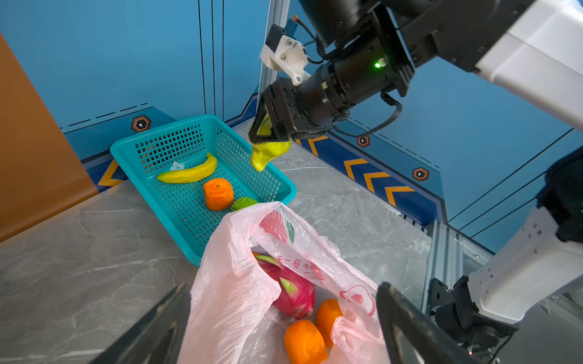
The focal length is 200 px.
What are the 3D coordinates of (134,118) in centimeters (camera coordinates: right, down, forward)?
(-35.0, -13.2, 47.8)

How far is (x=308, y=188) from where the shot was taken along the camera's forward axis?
0.64 meters

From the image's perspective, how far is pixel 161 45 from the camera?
17.49 inches

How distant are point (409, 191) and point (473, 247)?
0.23m

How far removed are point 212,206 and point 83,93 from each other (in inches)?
12.25

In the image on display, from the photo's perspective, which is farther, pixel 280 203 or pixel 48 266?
pixel 48 266

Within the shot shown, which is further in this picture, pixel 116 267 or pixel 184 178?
pixel 184 178

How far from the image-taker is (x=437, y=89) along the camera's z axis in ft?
1.69

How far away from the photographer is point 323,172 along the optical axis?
701mm

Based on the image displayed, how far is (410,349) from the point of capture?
78mm

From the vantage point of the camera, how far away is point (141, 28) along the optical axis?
1.313ft

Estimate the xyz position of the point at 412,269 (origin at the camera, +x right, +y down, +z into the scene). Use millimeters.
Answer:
(333, 221, 530)

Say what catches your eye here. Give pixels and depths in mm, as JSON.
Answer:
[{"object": "plastic bag", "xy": [227, 299], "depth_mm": 259}]

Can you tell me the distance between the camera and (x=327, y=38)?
19.8 cm

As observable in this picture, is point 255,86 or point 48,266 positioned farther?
point 255,86

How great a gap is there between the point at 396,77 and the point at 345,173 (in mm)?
619

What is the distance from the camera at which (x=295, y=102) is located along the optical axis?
0.849ft

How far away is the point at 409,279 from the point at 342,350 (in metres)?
0.33
